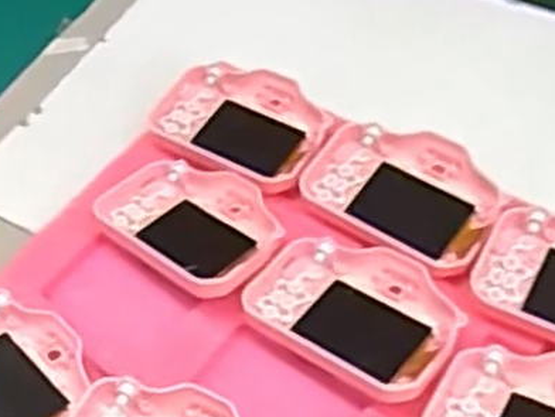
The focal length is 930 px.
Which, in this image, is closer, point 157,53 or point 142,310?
point 142,310

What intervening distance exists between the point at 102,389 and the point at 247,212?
0.370 feet

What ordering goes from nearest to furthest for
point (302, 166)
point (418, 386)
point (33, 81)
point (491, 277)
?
point (418, 386), point (491, 277), point (302, 166), point (33, 81)

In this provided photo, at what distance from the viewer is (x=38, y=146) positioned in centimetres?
50.5

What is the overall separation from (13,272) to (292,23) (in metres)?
0.235

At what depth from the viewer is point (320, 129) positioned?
1.472 feet

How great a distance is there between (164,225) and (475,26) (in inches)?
8.60

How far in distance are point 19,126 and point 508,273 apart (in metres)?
0.267

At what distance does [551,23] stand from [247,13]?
170mm

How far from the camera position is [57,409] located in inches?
14.94

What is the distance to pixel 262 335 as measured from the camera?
0.396m

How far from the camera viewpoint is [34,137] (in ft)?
1.658

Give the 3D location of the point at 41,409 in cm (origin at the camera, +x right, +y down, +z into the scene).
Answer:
(-9.8, 8.4, 37.9)

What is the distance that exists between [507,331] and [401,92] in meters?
0.193

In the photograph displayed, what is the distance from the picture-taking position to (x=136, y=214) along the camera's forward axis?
43.7 cm

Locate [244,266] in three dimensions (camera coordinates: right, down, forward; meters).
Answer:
(-0.014, 0.025, 0.400)

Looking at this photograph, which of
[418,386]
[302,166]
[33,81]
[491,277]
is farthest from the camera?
[33,81]

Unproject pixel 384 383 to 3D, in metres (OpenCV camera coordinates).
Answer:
(0.041, 0.067, 0.362)

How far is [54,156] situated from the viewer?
0.509m

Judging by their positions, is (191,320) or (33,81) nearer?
(191,320)

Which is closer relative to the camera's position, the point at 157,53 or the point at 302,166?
the point at 302,166

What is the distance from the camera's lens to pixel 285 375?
387 mm

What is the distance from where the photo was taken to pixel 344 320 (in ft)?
1.294
